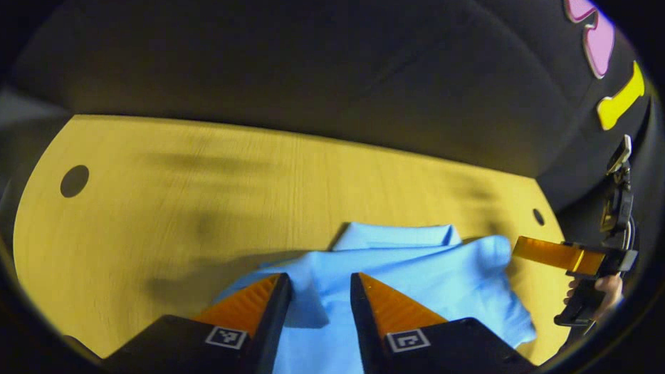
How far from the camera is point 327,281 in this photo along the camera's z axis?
0.624 feet

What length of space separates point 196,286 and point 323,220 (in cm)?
15.1

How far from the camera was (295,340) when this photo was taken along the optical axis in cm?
15.2

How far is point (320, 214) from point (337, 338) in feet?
0.48

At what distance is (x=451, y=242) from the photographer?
253 mm

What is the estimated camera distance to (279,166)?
0.26m

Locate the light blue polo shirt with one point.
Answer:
(410, 276)

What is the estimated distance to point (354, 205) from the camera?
25.9 centimetres

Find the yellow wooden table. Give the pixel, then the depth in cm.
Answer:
(154,199), 18.9 cm

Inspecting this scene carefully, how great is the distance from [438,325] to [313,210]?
0.19m

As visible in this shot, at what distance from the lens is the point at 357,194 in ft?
0.88

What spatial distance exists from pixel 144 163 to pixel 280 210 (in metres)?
0.18

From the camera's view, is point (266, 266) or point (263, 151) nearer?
point (266, 266)

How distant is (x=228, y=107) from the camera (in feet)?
0.75

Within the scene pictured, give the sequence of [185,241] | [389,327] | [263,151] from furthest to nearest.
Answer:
[263,151], [185,241], [389,327]

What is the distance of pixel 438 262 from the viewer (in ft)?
0.75

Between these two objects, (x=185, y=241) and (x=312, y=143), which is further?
(x=312, y=143)

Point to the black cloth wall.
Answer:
(297, 55)

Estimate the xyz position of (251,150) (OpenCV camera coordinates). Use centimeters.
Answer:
(-9.8, -4.9, 26.0)

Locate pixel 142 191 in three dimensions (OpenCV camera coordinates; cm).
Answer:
(-21.0, 1.0, 18.7)
